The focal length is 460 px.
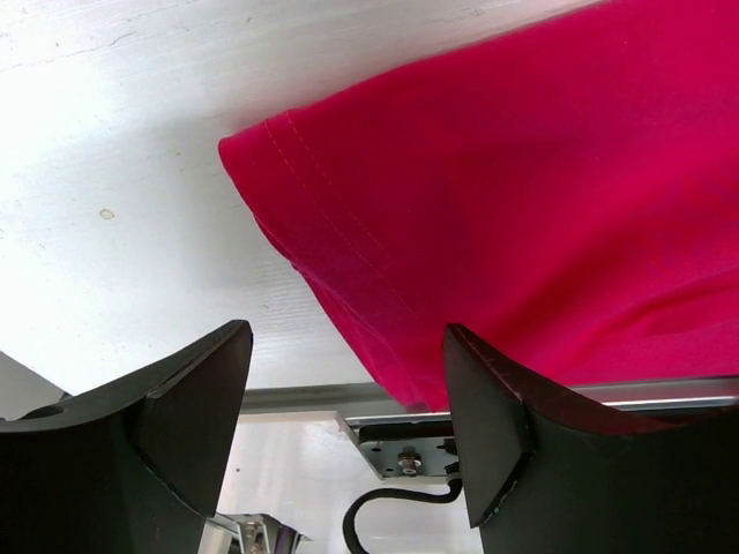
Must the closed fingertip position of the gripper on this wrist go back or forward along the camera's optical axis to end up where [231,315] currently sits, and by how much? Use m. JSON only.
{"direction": "forward", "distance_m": 0.044}

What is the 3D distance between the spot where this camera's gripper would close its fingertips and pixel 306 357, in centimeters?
7.3

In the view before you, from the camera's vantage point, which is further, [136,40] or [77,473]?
[136,40]

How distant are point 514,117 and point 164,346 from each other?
185 millimetres

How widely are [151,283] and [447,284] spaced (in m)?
0.115

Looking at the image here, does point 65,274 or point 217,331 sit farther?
point 65,274

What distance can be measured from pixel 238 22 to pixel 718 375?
0.803 ft

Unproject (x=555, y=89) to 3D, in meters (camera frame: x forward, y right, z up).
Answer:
(0.102, 0.044, 0.043)

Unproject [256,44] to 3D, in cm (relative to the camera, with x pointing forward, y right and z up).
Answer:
(10.5, -2.4, 5.5)

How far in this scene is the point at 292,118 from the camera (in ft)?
0.361

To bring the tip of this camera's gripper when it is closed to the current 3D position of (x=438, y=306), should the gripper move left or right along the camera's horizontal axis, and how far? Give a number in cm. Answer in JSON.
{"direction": "right", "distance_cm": 3.2}

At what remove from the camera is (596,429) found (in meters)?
0.063

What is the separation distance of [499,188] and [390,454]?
218mm

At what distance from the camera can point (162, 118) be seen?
0.122m

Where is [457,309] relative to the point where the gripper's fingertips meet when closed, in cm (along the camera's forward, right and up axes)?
(1.1, 4.0, 0.7)

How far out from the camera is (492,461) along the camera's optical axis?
91mm

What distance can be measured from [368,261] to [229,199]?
0.158 ft

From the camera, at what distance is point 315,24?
101mm

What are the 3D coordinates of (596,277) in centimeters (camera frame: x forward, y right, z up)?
(14.4, 7.5, 0.1)

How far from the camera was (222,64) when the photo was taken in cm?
10.9

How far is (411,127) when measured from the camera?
11.0 cm

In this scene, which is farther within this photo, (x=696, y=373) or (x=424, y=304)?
(x=696, y=373)

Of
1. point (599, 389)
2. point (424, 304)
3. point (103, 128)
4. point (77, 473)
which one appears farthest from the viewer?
point (599, 389)

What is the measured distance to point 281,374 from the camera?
9.16 inches

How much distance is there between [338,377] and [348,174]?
0.452 ft

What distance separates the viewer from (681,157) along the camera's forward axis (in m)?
0.115

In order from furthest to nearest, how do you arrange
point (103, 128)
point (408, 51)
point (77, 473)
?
point (103, 128), point (408, 51), point (77, 473)
